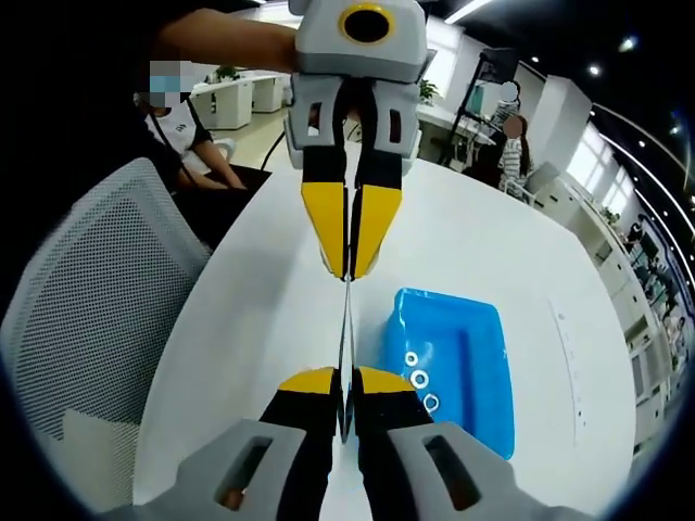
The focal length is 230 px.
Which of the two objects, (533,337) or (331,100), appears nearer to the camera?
(331,100)

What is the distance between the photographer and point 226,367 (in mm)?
176

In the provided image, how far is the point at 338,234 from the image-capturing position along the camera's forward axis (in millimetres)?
108

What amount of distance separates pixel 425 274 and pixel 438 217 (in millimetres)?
158

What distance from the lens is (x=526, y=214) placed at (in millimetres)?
563

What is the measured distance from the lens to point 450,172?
59.7cm

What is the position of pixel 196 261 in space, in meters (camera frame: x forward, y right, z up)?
(0.240, -0.190, 0.006)

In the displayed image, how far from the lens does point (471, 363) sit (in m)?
0.216

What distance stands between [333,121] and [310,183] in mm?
43

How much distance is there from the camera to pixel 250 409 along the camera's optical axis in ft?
0.516

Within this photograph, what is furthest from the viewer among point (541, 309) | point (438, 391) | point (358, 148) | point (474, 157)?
point (474, 157)

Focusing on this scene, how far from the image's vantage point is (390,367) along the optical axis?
189 mm

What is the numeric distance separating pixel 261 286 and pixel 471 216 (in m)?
0.435

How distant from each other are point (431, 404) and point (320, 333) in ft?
0.436

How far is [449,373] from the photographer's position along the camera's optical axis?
209mm

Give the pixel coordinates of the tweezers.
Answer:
[345, 337]

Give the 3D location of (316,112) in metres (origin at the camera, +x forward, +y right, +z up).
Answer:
(0.111, -0.019, 0.089)
